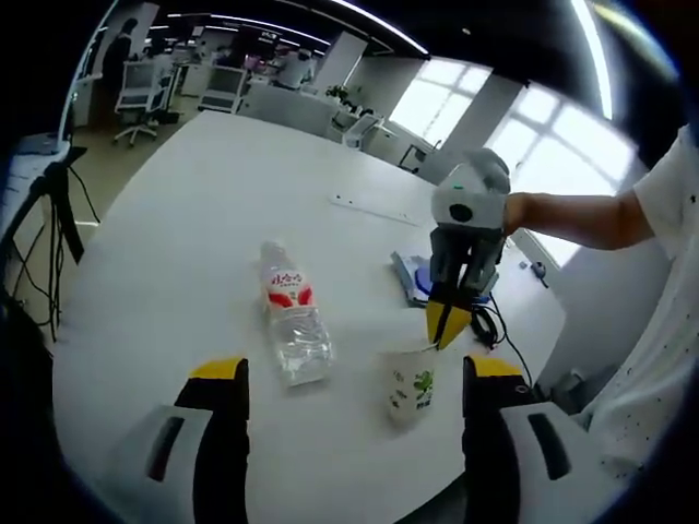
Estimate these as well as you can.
The photo places the paper cup located at (411, 384) at a depth of 196 mm.
The straight-line distance between the white table located at (197, 218) and the paper cup located at (411, 384) is 362 mm.
The actual distance between the point at (217, 105) and the point at (501, 278) is close to 2797 mm.
Between the point at (292, 238) and the white table located at (197, 218), the one that lies farther from the camera is the point at (292, 238).
